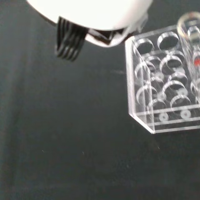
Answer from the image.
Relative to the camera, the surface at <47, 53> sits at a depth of 40.5 cm.
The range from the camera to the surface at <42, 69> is 40.1 cm.
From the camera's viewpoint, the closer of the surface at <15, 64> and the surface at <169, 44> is the surface at <169, 44>.
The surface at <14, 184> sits 35.4 cm from the camera.
